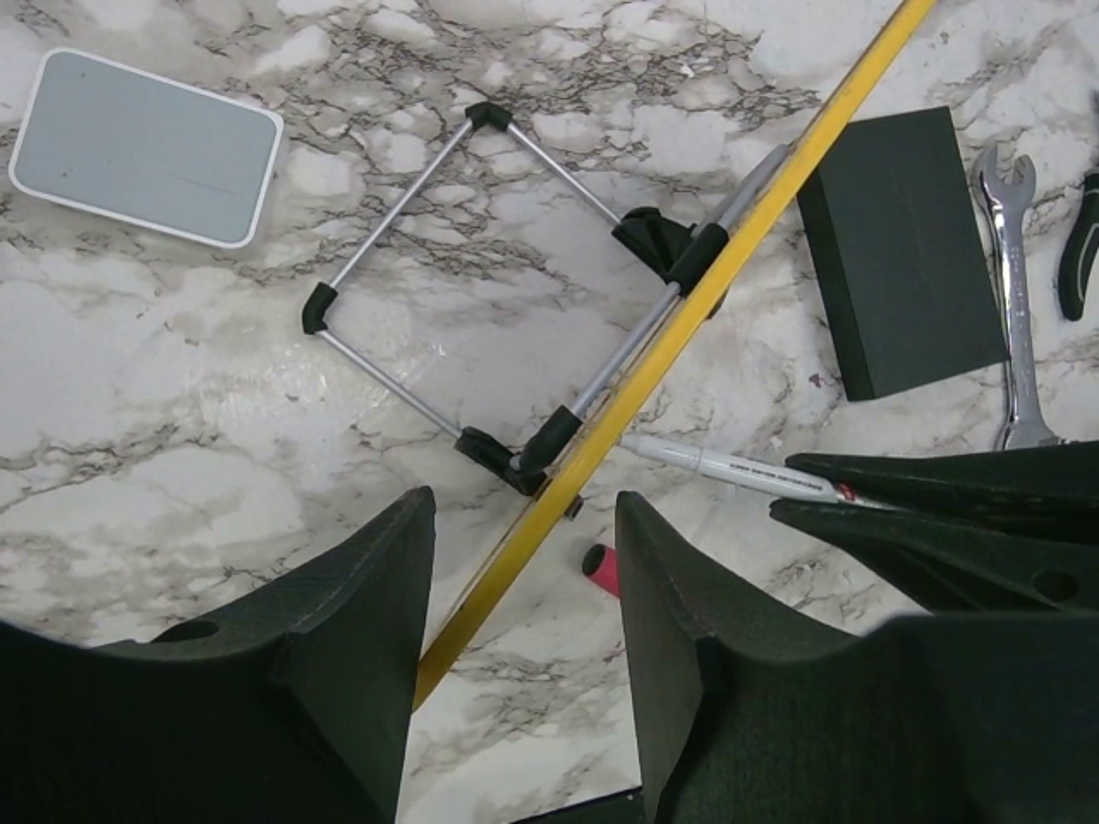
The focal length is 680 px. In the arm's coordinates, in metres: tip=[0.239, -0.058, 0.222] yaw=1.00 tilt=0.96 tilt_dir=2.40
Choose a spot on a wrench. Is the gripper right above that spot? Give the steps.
Wrench: at (1008, 198)
Going straight down, the gripper lands at: (524, 505)
Gap right in the image ~ 0.356 m
Gap up in the image ~ 0.180 m
Image right, in the arm's axes = (cos(yaw), sin(yaw)) = (cos(1.00), sin(1.00)) = (0.540, 0.841)
Image up, in the arm's axes = (-sin(yaw), cos(yaw)) = (-0.841, 0.540)
Move = gap right * image right + gap up * image up = 0.356 * (0.540, 0.841) + 0.180 * (-0.841, 0.540) = (0.041, 0.397) m
New position = tip + move = (0.239, -0.058) + (0.041, 0.397) = (0.280, 0.339) m
Length of the move = sqrt(0.041**2 + 0.397**2) = 0.399 m
Lined up (within 0.02 m)? 0.399 >= 0.02, so no
